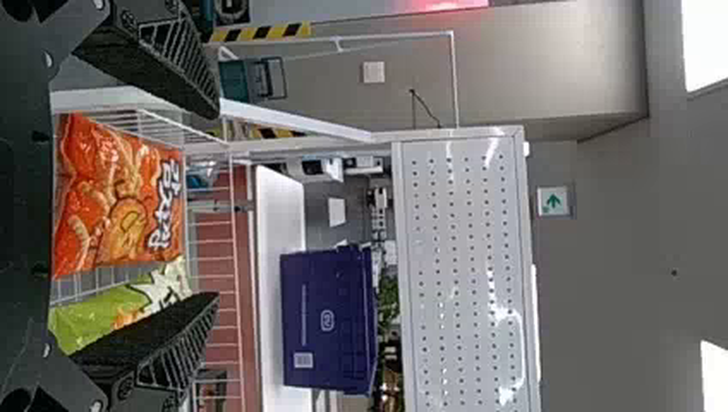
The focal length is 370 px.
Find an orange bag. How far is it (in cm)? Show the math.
Pixel: (119, 199)
Opposite edges: (118, 133), (118, 265)
Apparent size = 265 - 133 = 132 px
Physical size ≈ 12.2 cm
Depth = focal length * physical size / apparent size = 370 * 12.2 / 132 = 34.2 cm
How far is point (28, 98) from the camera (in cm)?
8.5
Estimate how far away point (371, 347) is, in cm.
146.4
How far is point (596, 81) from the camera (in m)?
2.08
